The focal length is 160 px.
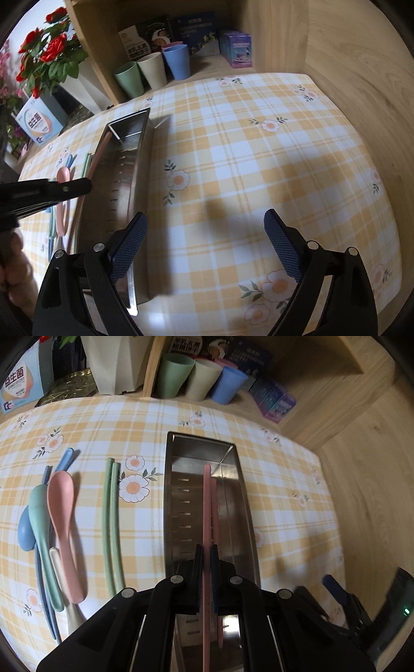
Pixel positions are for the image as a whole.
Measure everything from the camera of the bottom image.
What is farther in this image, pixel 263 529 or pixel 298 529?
pixel 298 529

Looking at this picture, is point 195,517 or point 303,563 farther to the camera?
point 303,563

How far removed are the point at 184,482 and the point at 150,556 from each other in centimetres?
10.3

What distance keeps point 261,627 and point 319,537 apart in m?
0.332

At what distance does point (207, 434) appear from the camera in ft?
0.854

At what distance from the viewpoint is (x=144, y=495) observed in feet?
0.593

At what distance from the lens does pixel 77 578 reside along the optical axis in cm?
11.6

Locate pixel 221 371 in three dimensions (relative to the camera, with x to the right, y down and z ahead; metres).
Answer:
(0.035, -0.314, 0.265)

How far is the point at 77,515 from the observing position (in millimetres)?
140

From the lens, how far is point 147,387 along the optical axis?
0.229 metres

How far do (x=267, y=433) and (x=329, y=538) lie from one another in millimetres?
308

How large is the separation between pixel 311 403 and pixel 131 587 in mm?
568

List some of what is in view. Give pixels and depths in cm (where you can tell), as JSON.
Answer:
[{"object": "pink chopstick", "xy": [207, 504], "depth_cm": 14.3}, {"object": "blue spoon", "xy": [24, 532]}, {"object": "pink spoon", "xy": [63, 511]}, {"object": "green spoon", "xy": [41, 522]}, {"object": "white flower pot", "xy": [113, 362]}, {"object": "steel tray", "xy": [233, 496], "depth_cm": 20.4}]

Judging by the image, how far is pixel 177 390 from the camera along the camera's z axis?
29.7cm

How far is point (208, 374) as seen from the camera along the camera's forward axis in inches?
10.15

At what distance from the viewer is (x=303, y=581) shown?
0.224 metres

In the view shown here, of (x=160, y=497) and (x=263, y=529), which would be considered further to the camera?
(x=263, y=529)

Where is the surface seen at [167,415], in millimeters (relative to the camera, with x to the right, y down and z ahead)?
(-69, -164, 244)
